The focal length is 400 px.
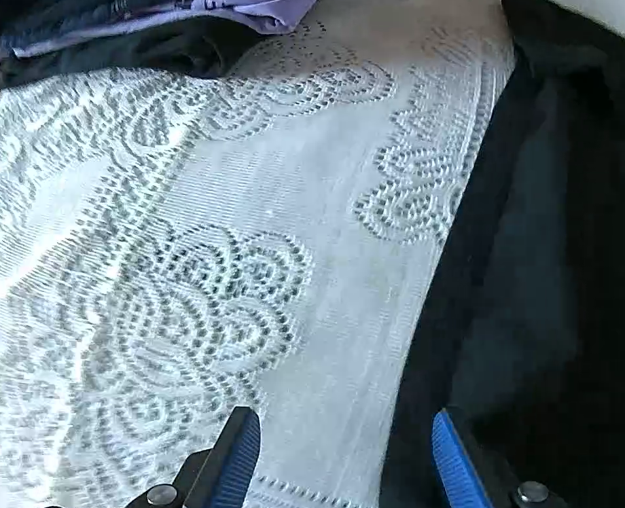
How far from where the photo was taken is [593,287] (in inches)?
4.75

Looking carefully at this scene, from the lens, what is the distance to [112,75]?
0.187 meters

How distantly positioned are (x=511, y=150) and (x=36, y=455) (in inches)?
8.87

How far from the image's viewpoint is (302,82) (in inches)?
6.72

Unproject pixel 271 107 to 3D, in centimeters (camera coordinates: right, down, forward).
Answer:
(-1.8, -6.4, 16.5)

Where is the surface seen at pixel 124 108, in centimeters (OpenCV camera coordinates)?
(-9.3, -7.4, 17.5)

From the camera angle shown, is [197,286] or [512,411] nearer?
[512,411]

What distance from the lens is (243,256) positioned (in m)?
0.137

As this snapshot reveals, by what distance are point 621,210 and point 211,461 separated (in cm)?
17.7

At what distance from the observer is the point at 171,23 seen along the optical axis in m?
0.165

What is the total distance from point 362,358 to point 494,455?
0.171ft

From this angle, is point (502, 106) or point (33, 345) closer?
point (33, 345)

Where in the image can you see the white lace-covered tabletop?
(165,288)

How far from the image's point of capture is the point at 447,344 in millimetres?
120

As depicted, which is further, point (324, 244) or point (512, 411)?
point (324, 244)

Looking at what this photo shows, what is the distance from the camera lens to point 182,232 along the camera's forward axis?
0.468 feet

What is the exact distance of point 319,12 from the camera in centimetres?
19.6

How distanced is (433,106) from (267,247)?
0.310 ft
